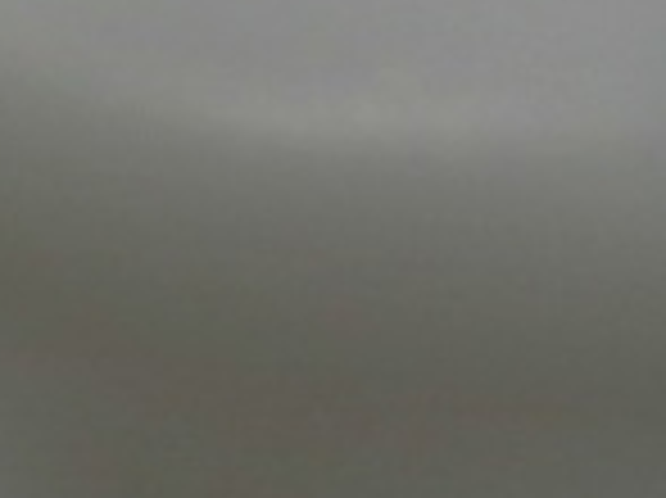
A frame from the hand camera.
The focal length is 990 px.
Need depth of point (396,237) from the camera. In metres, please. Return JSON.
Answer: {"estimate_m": 0.045}
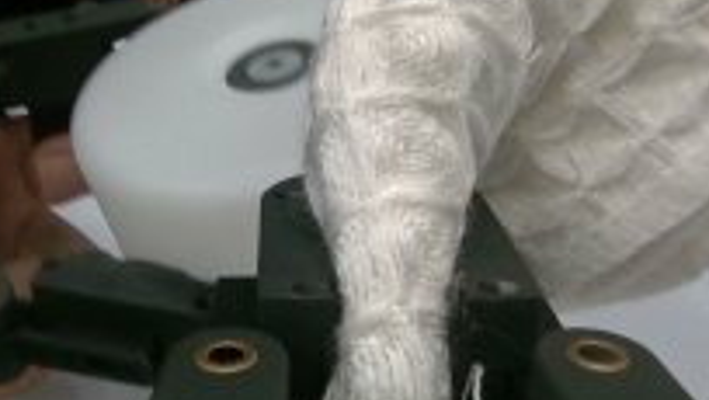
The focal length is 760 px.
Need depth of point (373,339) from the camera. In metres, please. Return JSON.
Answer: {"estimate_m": 0.077}
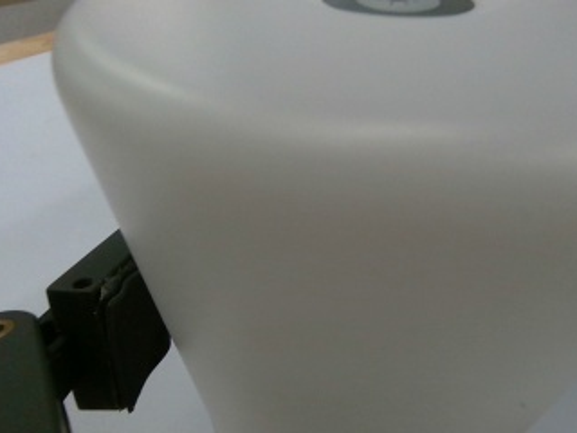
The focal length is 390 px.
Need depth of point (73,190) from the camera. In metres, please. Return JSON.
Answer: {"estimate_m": 0.226}
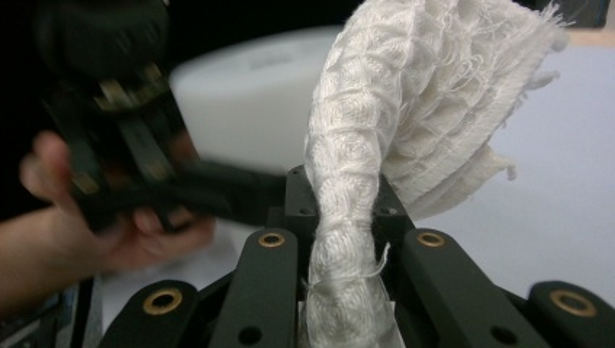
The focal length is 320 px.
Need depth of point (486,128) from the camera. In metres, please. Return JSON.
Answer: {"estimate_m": 0.102}
